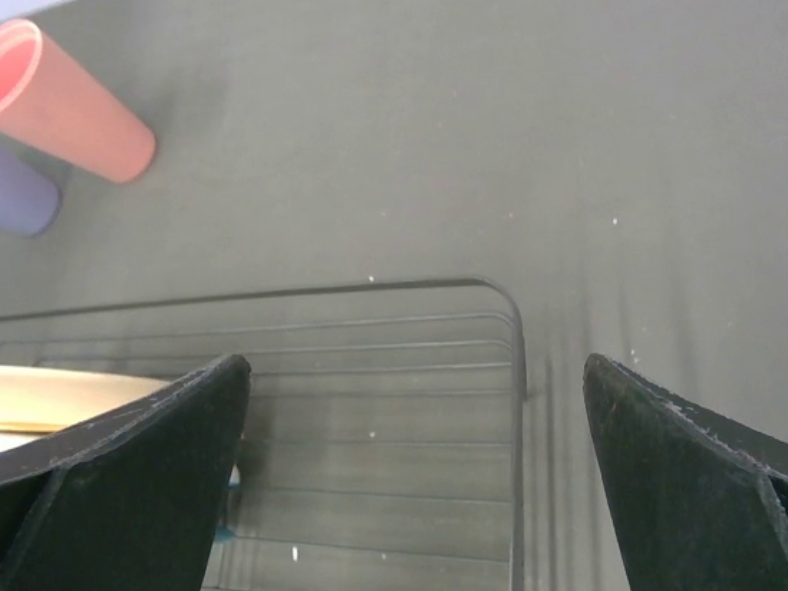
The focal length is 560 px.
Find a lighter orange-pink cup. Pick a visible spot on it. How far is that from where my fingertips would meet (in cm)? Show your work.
Where the fingertips would meet: at (414, 369), depth ≈ 14.9 cm
Lighter orange-pink cup: at (32, 93), depth ≈ 41.2 cm
Forward = object depth − fingertip depth = 41.2 − 14.9 = 26.3 cm
Right of the fingertips ≈ -29.1 cm
Down from the fingertips ≈ -16.8 cm
Distance = √(forward² + right² + down²) = √(26.3² + (-29.1)² + (-16.8)²) = 42.7 cm
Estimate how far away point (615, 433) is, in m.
0.126
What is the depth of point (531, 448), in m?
0.326
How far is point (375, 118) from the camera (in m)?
0.446
